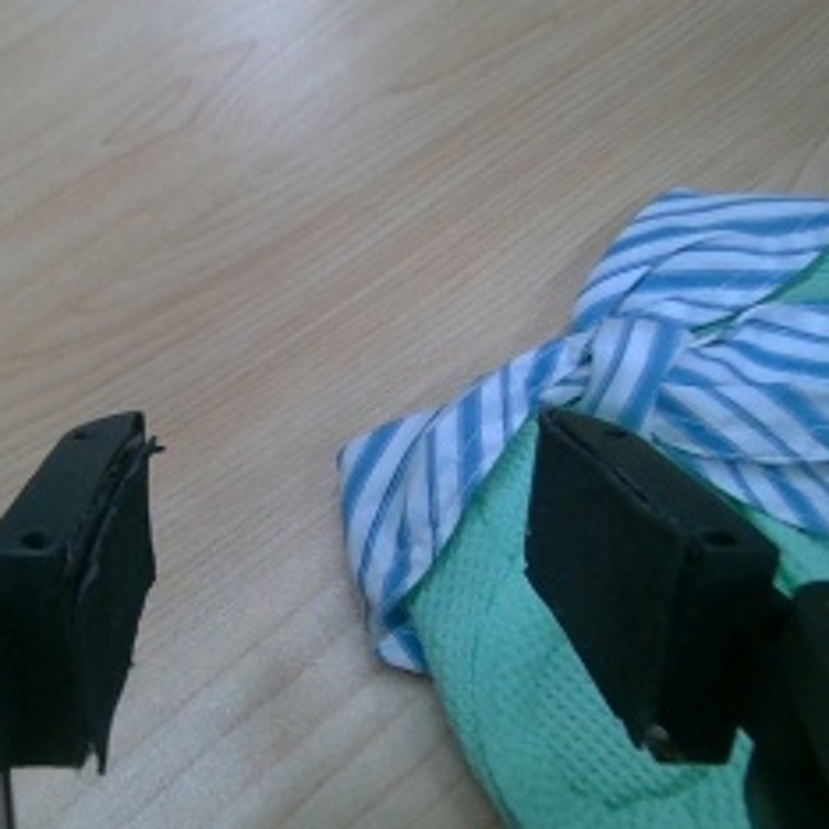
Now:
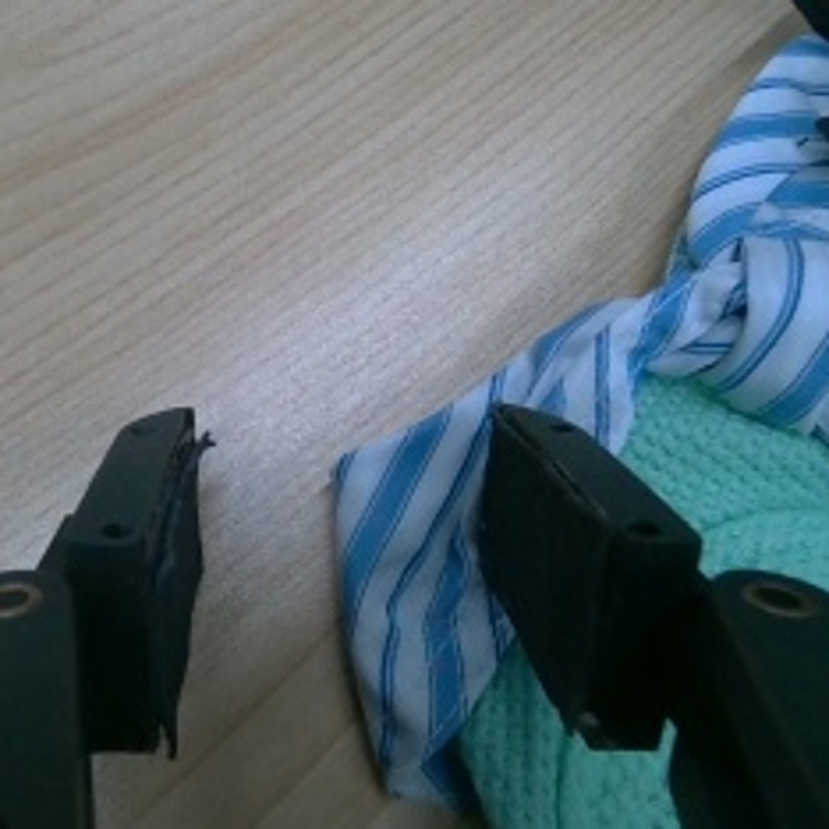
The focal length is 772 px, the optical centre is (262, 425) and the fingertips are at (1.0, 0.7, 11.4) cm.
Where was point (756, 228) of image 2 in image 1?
[619, 313]
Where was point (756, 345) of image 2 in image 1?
[600, 379]
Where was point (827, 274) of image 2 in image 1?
[644, 337]
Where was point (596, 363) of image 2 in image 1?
[502, 386]
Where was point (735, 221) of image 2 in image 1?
[605, 306]
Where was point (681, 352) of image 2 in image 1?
[561, 384]
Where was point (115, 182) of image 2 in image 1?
[221, 307]
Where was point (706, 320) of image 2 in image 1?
[571, 364]
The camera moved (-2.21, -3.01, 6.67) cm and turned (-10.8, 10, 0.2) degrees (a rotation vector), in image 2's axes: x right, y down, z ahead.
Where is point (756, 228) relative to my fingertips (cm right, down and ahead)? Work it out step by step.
Match in image 1: (619, 313)
Lens distortion: small
Corrected for the turn = (619, 313) rotated by (10.8, -10, -0.2) degrees = (477, 169)
Parallax in x = 477 - 756 = -279 px
Pixels from centre = 477 - 262 = 215 px
Depth = (focal length · move right - pixels from centre · move ahead) / parallax = (772 · (-2.21) - 215 · 6.67) / (-279) = (-1706.12 - 1434.05) / (-279) = -3140.17 / (-279) = 11.3 cm
Right of the camera = (x - centre x) · depth / focal length = (756 - 262) · 11.3 / 772 = 7.2 cm
Down from the camera = (y - centre y) · depth / focal length = (228 - 425) · 11.3 / 772 = -2.9 cm
Offset = (right, down, depth) - fingertips = (7.2, -2.9, 11.3) - (1.0, 0.7, 11.4) = (6.2, -3.6, -0.1) cm
Is that point where the fingertips would close? no
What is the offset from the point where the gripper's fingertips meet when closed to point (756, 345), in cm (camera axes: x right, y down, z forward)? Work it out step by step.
Match in image 1: (600, 379)
Lens distortion: small
Corrected for the turn = (600, 379) rotated by (10.8, -10, -0.2) degrees = (456, 235)
Parallax in x = 456 - 756 = -300 px
Pixels from centre = 456 - 262 = 194 px
Depth = (focal length · move right - pixels from centre · move ahead) / parallax = (772 · (-2.21) - 194 · 6.67) / (-300) = (-1706.12 - 1293.98) / (-300) = -3000.1 / (-300) = 10.0 cm
Right of the camera = (x - centre x) · depth / focal length = (756 - 262) · 10.0 / 772 = 6.4 cm
Down from the camera = (y - centre y) · depth / focal length = (345 - 425) · 10.0 / 772 = -1.0 cm
Offset = (right, down, depth) - fingertips = (6.4, -1.0, 10.0) - (1.0, 0.7, 11.4) = (5.4, -1.7, -1.4) cm
Is that point where the fingertips would close? no
